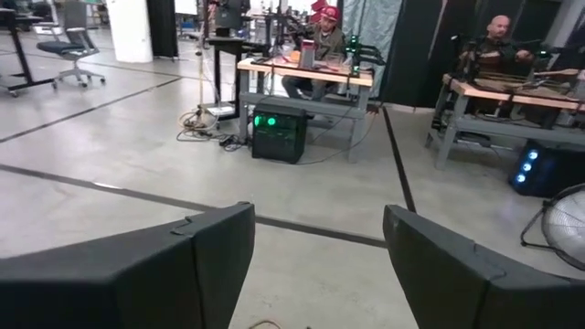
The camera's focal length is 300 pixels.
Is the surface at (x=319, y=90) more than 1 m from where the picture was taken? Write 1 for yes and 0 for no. 1
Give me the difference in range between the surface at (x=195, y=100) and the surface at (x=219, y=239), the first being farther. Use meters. 4.21 m, approximately.
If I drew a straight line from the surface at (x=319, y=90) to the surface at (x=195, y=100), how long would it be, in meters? I'd say 2.09 m.
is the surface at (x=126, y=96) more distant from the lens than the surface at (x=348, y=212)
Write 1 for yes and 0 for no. 1
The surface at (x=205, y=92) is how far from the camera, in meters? 3.89 m from the camera.
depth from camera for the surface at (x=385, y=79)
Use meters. About 4.77 m from the camera.
